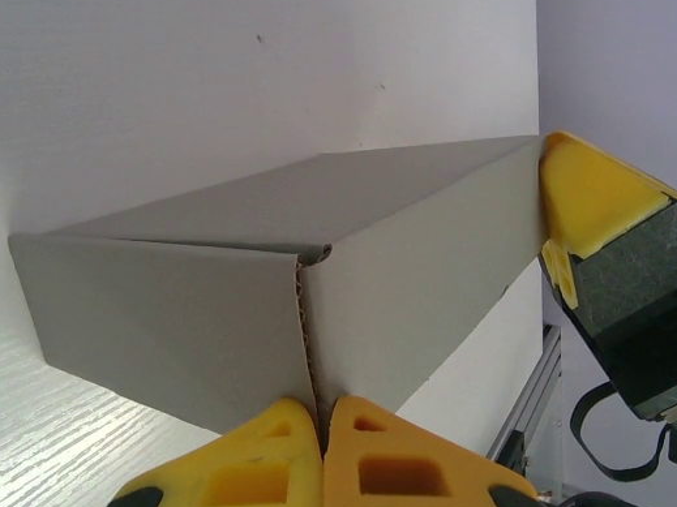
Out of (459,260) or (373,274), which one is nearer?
(373,274)

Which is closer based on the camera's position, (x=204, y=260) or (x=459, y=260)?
(x=204, y=260)

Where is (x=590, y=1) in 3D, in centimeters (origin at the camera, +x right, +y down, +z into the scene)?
(27.5, -27.5, 56.4)

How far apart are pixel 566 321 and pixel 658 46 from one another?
0.35 m

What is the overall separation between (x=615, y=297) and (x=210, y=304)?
155mm

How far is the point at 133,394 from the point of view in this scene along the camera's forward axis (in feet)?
0.40

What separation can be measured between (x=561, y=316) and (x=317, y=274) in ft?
2.29

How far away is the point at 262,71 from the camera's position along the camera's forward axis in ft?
0.68

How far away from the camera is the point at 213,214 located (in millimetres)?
127

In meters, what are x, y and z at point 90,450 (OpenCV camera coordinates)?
(-0.078, 0.062, 0.156)

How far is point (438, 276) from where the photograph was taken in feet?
0.41

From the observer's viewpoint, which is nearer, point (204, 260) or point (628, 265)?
point (204, 260)

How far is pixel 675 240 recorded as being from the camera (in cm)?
17.7

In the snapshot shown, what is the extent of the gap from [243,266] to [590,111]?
622 millimetres

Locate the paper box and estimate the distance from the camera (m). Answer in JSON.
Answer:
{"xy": [286, 292], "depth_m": 0.083}

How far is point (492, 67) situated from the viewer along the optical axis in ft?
1.43

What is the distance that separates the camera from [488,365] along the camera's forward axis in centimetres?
48.5

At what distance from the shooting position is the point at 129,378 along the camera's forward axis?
121 millimetres
